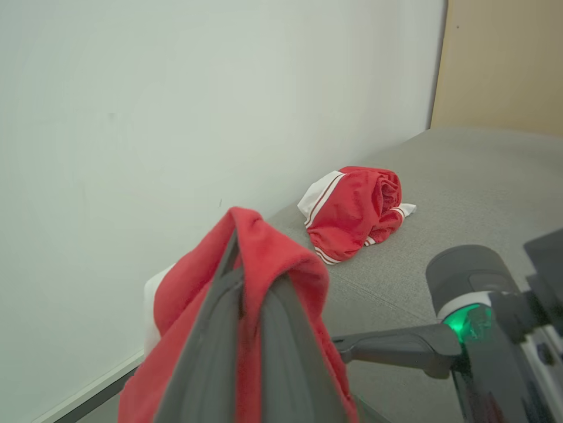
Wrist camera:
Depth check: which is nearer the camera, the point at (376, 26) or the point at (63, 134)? the point at (63, 134)
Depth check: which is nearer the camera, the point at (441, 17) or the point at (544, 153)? the point at (544, 153)
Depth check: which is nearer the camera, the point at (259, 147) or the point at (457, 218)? the point at (457, 218)
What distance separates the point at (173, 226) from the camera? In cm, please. 62 cm
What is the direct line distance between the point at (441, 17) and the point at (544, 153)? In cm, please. 87 cm
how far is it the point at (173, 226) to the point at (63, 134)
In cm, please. 28 cm
